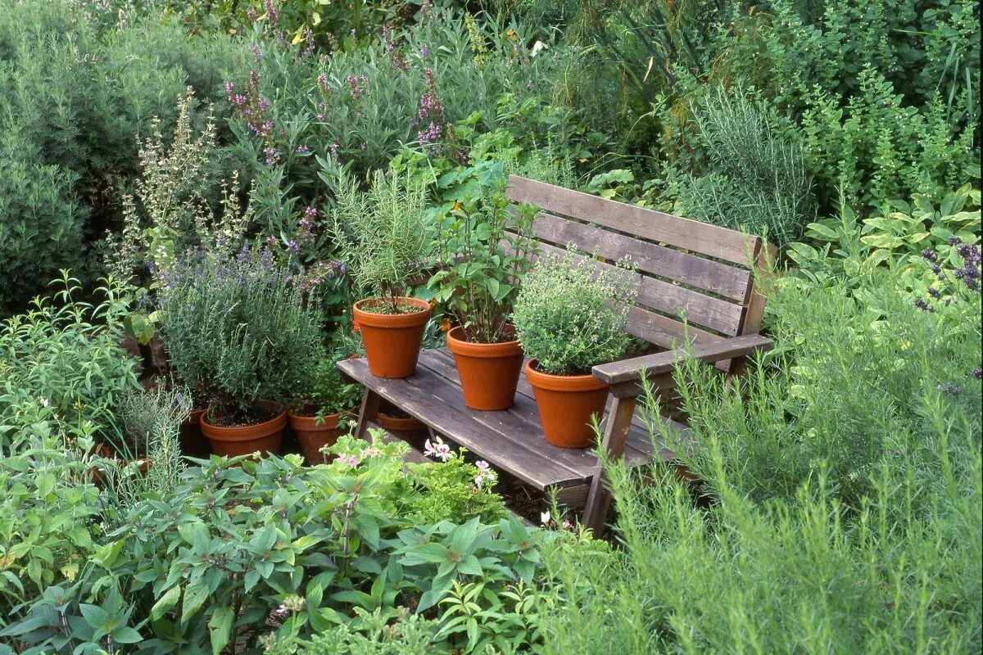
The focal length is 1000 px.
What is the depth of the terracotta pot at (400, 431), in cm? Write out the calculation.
Endpoints: (378, 413), (425, 442)
True size: about 24.8 cm
Size in the image = sqrt((425 - 378)^2 + (442 - 413)^2) = 55 px
Distance = focal length * true size / size in the image = 1000 * 24.8 / 55 = 450.9 cm
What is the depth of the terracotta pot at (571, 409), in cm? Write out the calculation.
Endpoints: (528, 360), (589, 446)
True size: about 34.6 cm
Size in the image = sqrt((589 - 528)^2 + (446 - 360)^2) = 105 px
Distance = focal length * true size / size in the image = 1000 * 34.6 / 105 = 329.5 cm
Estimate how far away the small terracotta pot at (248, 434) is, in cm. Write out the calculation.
Endpoints: (199, 423), (287, 423)
True size: about 39.3 cm
Size in the image = 287 - 199 = 88 px
Distance = focal length * true size / size in the image = 1000 * 39.3 / 88 = 446.6 cm
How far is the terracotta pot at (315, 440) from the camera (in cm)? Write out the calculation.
Endpoints: (288, 423), (339, 423)
True size: about 24.0 cm
Size in the image = 339 - 288 = 51 px
Distance = focal length * true size / size in the image = 1000 * 24.0 / 51 = 470.6 cm
